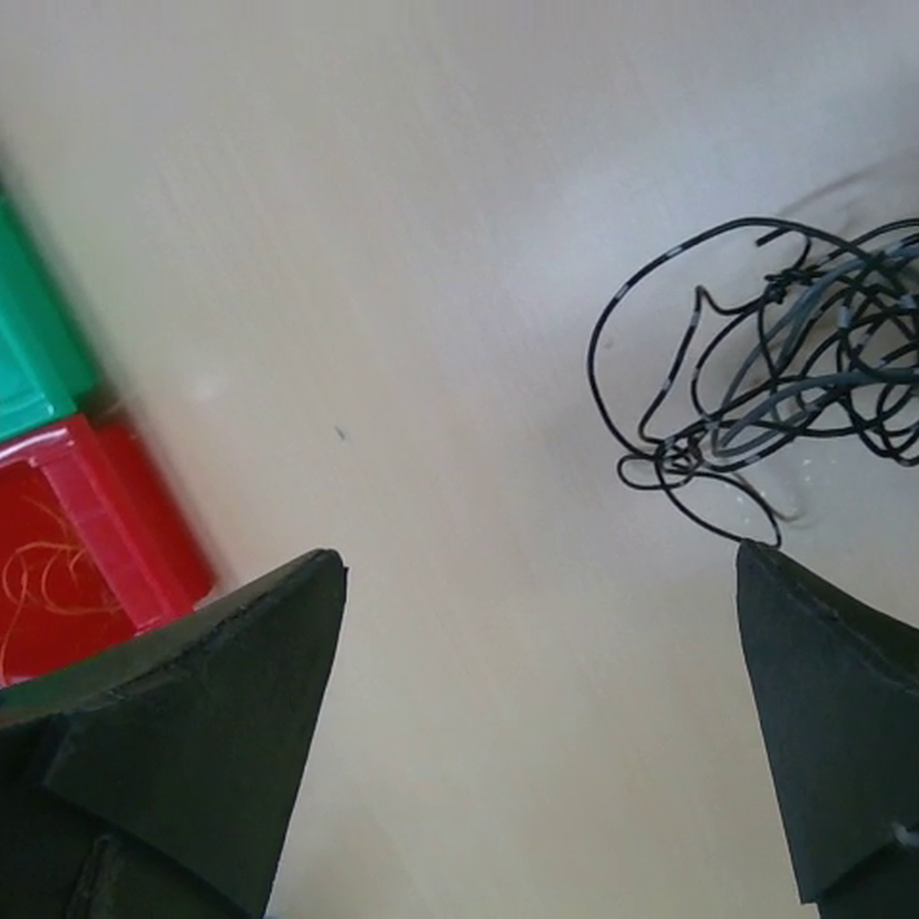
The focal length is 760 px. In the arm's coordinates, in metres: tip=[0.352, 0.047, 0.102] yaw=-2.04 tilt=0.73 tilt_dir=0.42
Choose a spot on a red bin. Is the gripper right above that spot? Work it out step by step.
Red bin: at (52, 573)
Where the gripper would land: (703, 436)
Error right in the picture ≈ -0.387 m
Error up in the picture ≈ -0.163 m
Picture right, in the arm's axes = (cos(yaw), sin(yaw)) = (cos(-2.04), sin(-2.04)) = (-0.452, -0.892)
Picture up, in the arm's axes = (-sin(yaw), cos(yaw)) = (0.892, -0.452)
Move = error right × picture right + error up × picture up = -0.387 × (-0.452, -0.892) + (-0.163) × (0.892, -0.452) = (0.030, 0.419) m
New position = tip + move = (0.352, 0.047) + (0.030, 0.419) = (0.382, 0.466) m
Length of the move = √(0.030² + 0.419²) = 0.420 m
Lined up (within 0.02 m)? 0.420 ≥ 0.02, so no
